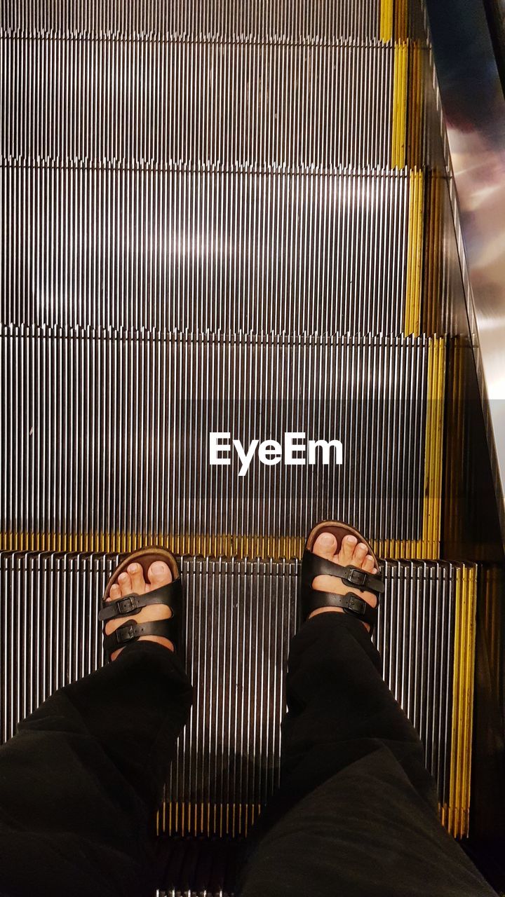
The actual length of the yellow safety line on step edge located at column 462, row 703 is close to 368 mm.
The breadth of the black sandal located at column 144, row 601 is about 114 mm.
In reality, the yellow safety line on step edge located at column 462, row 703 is 26 mm wide.
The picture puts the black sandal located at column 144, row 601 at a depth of 857 mm.
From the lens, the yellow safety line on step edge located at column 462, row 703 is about 854 mm away.
